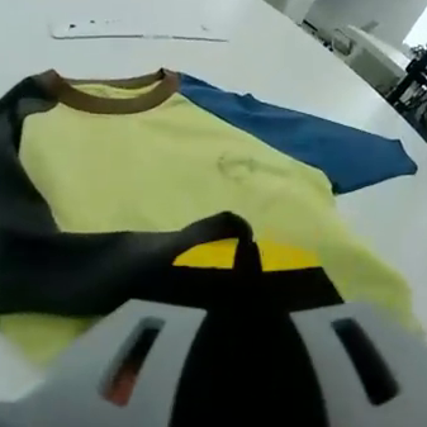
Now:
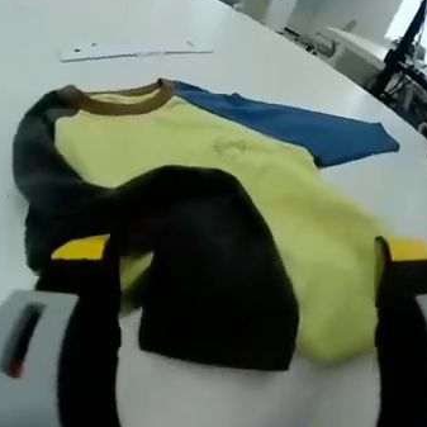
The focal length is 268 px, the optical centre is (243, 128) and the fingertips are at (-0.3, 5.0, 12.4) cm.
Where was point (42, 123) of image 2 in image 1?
[8, 120]
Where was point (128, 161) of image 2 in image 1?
[109, 177]
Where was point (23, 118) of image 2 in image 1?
out of view
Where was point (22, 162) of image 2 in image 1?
out of view
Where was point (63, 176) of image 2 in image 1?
[20, 201]
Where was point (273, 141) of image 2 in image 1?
[286, 160]
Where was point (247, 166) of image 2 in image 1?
[255, 193]
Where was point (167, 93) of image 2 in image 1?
[169, 88]
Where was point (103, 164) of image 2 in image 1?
[77, 178]
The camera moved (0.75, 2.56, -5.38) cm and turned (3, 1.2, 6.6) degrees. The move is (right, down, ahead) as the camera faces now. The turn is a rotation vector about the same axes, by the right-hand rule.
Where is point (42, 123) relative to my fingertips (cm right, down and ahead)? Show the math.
Same point in image 1: (8, 120)
Lens distortion: too large to triangulate
Estimated depth: about 19.2 cm
Right of the camera: about -18.3 cm
Down from the camera: about -0.4 cm
From the fingertips = (right, down, depth) - fingertips = (-18.3, -0.4, 19.2) - (-0.3, 5.0, 12.4) = (-18.0, -5.4, 6.8) cm
Between the fingers? no
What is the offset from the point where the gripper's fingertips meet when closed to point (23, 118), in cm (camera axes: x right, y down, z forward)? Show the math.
Same point in image 1: out of view, so can't triangulate
Estimated depth: about 19.0 cm
Right of the camera: about -21.0 cm
Down from the camera: about -0.9 cm
From the fingertips = (right, down, depth) - fingertips = (-21.0, -0.9, 19.0) - (-0.3, 5.0, 12.4) = (-20.7, -5.9, 6.6) cm
Between the fingers? no
